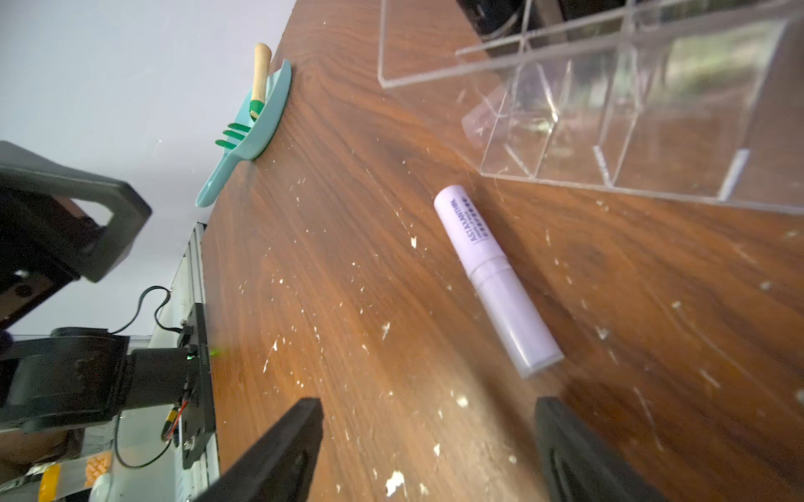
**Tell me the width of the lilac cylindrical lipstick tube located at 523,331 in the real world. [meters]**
0.017 meters

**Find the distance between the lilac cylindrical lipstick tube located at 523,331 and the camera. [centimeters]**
10.2 centimeters

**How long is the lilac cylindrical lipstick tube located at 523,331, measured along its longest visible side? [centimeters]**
8.3 centimeters

